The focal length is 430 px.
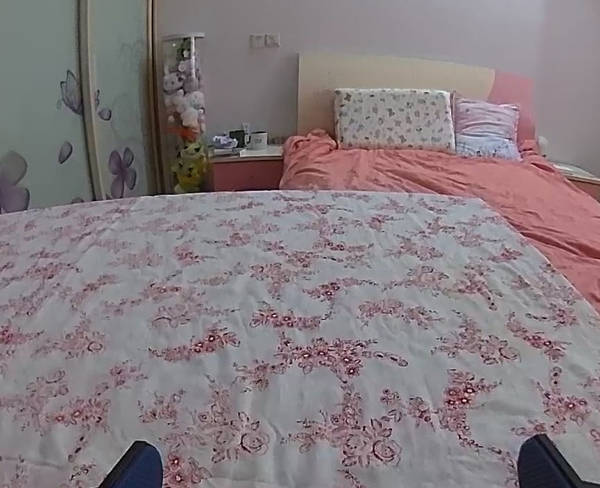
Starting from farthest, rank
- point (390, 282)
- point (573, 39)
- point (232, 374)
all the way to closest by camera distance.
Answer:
1. point (573, 39)
2. point (390, 282)
3. point (232, 374)

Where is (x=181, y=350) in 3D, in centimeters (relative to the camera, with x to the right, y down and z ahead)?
(-8.9, 7.7, 30.6)

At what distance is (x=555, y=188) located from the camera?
1820 mm

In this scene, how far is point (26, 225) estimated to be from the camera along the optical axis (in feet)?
1.99

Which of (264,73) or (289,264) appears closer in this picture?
(289,264)

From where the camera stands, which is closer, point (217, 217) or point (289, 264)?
point (289, 264)

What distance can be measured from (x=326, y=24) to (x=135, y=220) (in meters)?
2.23

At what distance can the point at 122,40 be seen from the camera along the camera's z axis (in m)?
1.97

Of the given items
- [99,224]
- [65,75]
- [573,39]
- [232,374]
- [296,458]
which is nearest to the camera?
[296,458]

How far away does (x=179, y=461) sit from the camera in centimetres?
21.2

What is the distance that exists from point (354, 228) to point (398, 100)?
2007 mm

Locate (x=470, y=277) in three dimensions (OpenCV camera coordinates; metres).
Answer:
(0.171, 0.030, 0.411)

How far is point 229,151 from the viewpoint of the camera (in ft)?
7.61

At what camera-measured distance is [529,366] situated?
0.28 m

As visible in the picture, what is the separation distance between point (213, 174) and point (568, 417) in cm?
229.7

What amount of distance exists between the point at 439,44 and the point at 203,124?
1504 millimetres

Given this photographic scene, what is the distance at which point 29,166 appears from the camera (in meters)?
1.33

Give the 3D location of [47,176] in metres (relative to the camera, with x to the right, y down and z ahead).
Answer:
(-0.972, -0.297, 1.453)

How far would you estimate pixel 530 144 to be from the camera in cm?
239.8

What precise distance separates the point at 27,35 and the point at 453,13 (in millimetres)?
2285

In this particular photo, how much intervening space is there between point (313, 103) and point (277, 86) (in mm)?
264

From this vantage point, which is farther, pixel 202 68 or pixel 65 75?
pixel 202 68

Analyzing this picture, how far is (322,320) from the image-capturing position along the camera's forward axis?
0.34m
